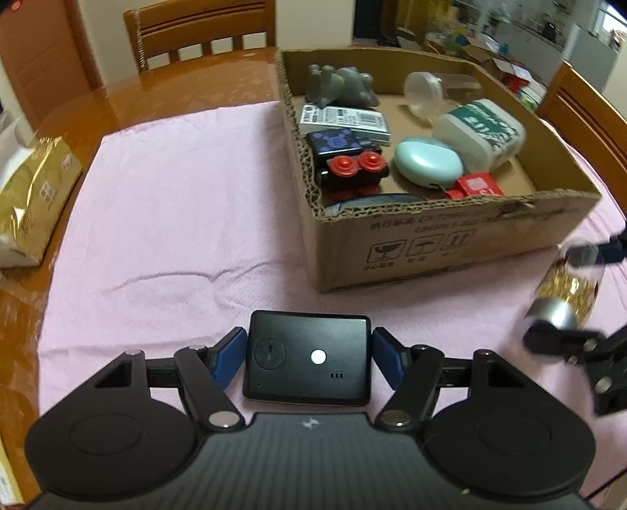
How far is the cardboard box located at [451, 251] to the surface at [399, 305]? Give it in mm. roughly 48 mm
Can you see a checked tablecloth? no
